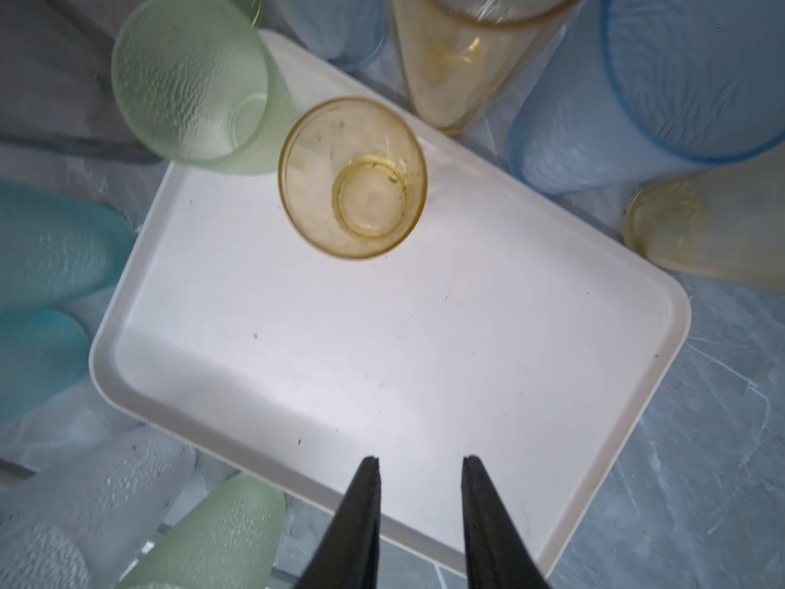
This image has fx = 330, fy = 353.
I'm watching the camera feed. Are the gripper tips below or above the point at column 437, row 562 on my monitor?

Above

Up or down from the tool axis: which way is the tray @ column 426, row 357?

Down

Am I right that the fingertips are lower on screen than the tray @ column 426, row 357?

Yes

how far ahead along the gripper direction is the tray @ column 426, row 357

Approx. 14.3 cm

